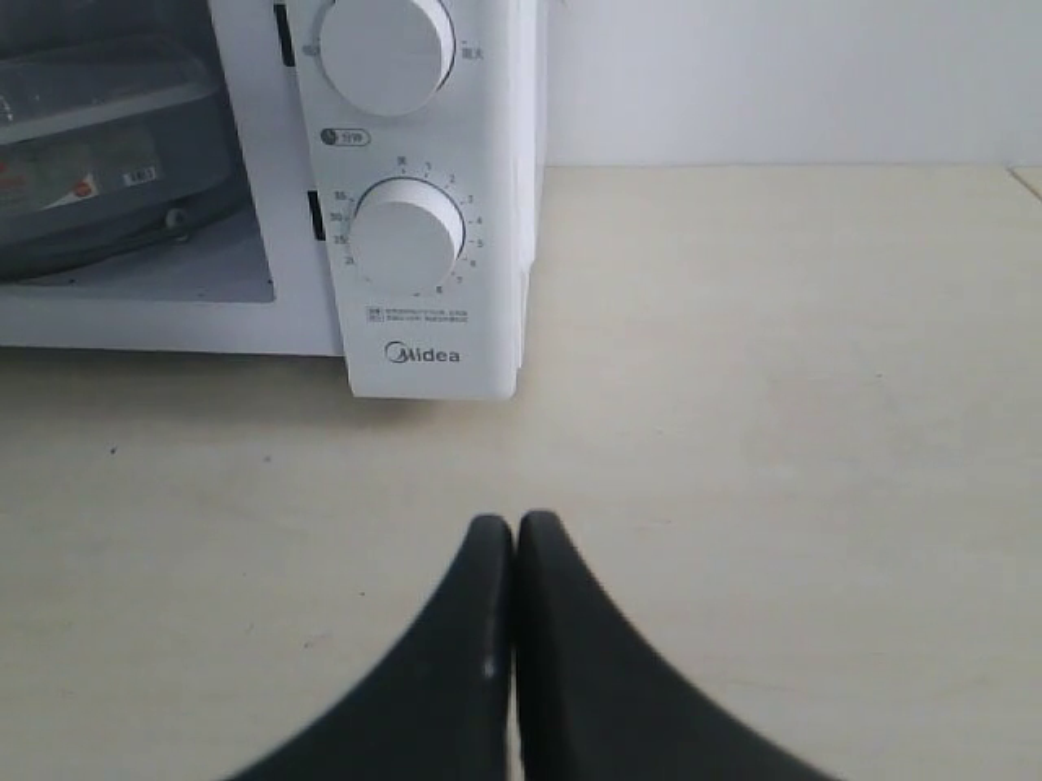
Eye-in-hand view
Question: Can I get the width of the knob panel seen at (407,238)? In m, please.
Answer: 0.045 metres

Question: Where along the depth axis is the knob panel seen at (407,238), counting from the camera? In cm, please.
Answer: 31.9 centimetres

